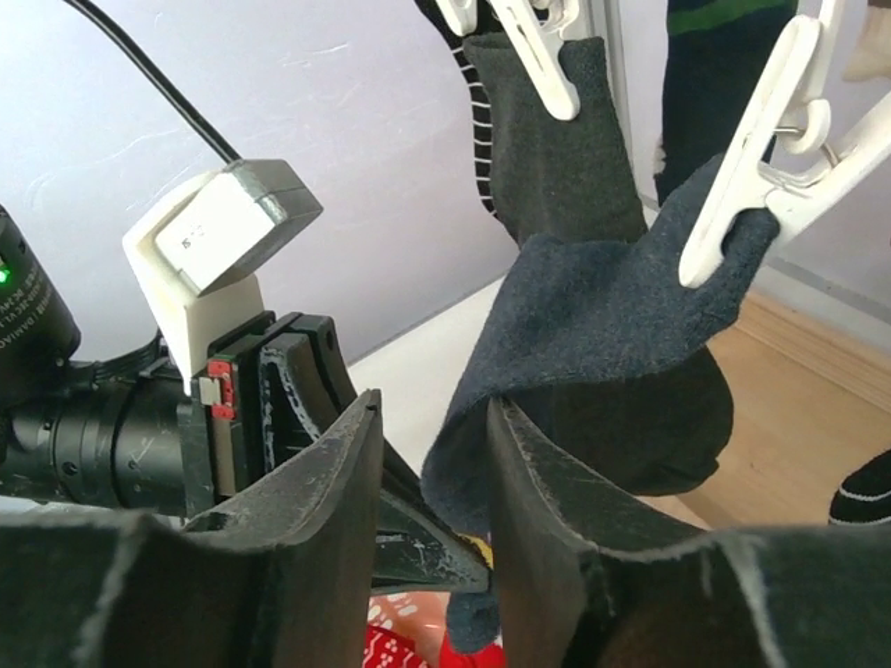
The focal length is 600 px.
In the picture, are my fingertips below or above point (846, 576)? Above.
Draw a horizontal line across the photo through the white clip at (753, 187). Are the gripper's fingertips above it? No.
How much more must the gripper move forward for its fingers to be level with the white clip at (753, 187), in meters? 0.011 m.
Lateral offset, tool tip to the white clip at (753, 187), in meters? Right: 0.061 m.
